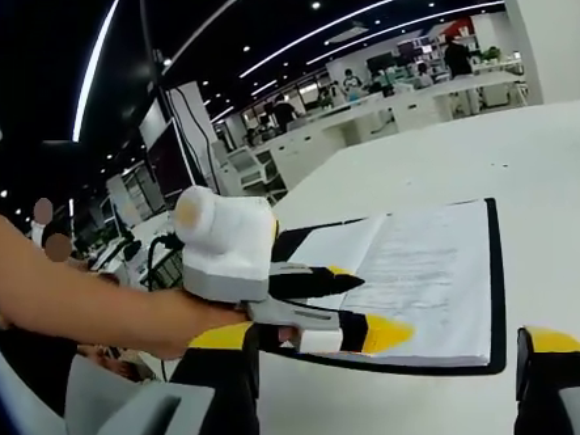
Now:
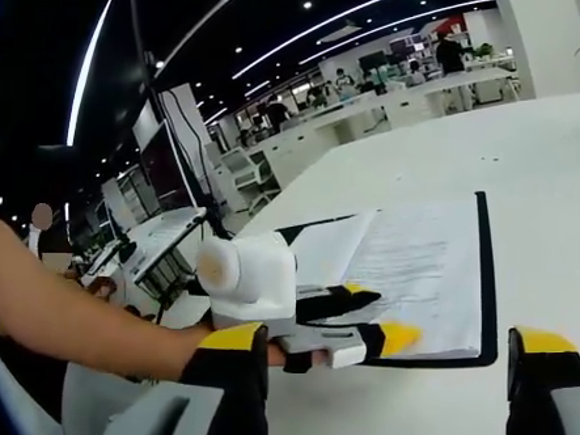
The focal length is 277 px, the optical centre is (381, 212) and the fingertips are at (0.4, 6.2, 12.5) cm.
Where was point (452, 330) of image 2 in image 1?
[462, 337]
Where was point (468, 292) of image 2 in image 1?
[477, 299]
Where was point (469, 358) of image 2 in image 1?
[479, 366]
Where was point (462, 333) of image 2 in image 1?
[472, 340]
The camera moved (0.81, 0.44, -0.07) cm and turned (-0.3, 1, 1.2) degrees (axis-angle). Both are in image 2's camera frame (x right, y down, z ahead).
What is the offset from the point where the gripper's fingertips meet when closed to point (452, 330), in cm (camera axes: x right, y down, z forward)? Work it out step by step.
In image 1: (462, 337)
Lens distortion: too large to triangulate
Depth ≈ 23.8 cm
Right of the camera ≈ 6.7 cm
Down from the camera ≈ 11.1 cm
From the fingertips = (right, down, depth) − fingertips = (6.7, 11.1, 23.8) − (0.4, 6.2, 12.5) = (6.3, 4.9, 11.3) cm
Would closing now pinch that exact spot? no
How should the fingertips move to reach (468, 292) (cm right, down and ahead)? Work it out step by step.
In image 1: (477, 299)
Lens distortion: small
Without the rotation = (477, 299) rotated by (0.3, -1, -1.2) degrees = (473, 295)
Parallax in x = 473 − 468 = 5 px, too small to triangulate
Depth ≈ 27.4 cm
Right of the camera ≈ 9.1 cm
Down from the camera ≈ 8.5 cm
From the fingertips = (right, down, depth) − fingertips = (9.1, 8.5, 27.4) − (0.4, 6.2, 12.5) = (8.7, 2.3, 14.9) cm
Would closing now pinch that exact spot? no
